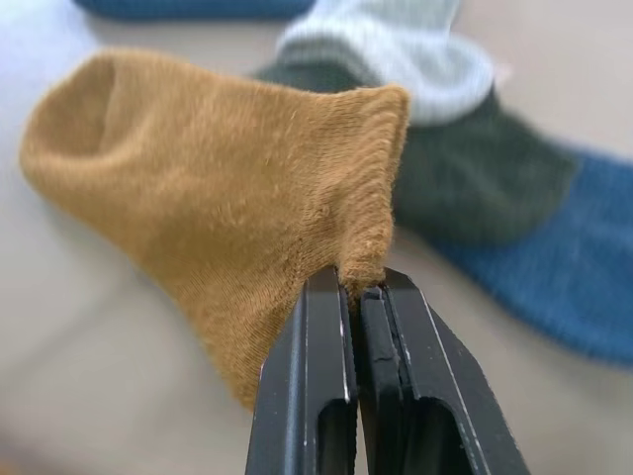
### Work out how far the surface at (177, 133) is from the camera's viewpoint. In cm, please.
12.9 centimetres

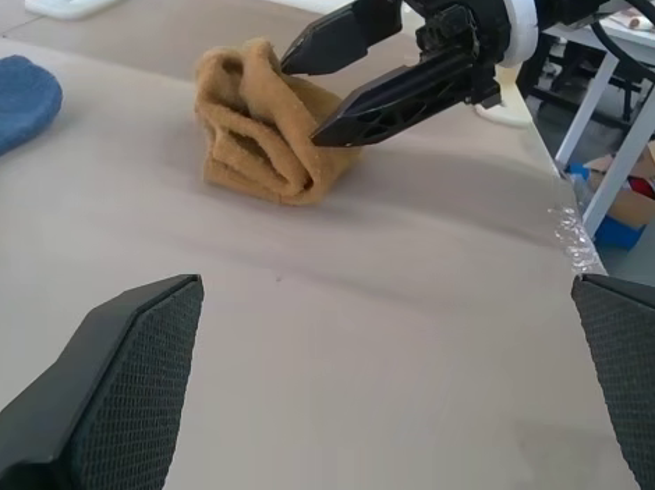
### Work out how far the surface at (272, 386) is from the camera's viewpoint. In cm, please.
17.3 centimetres

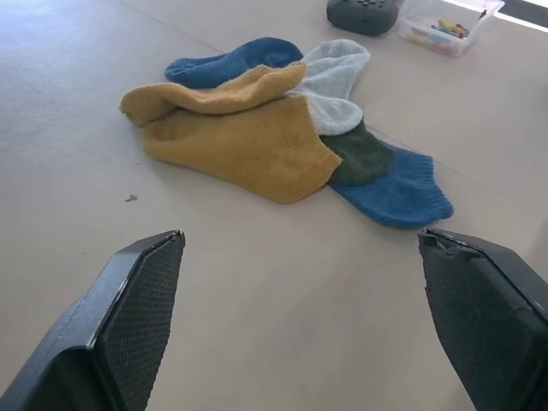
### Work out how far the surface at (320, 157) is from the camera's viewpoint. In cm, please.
26.9 centimetres

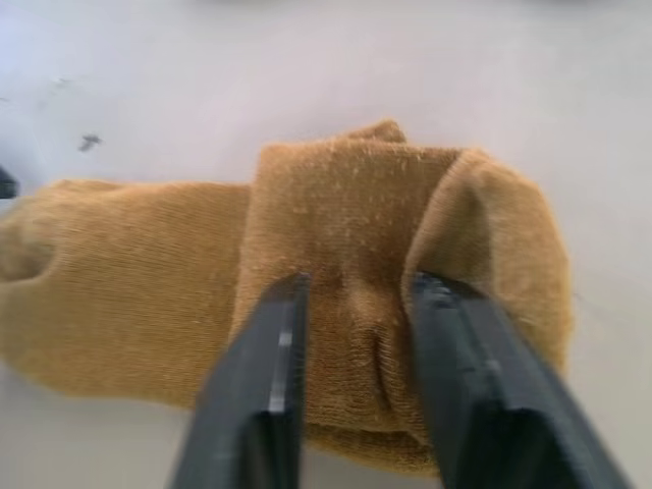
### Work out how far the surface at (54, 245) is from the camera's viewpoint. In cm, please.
11.5 centimetres

